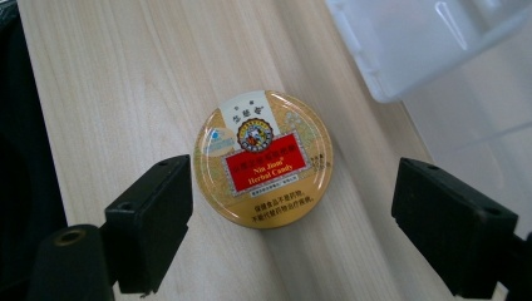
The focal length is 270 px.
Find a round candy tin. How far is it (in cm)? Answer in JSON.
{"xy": [262, 152], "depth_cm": 13.6}
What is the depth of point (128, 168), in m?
0.162
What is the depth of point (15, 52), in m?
0.222
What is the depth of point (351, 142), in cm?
16.0
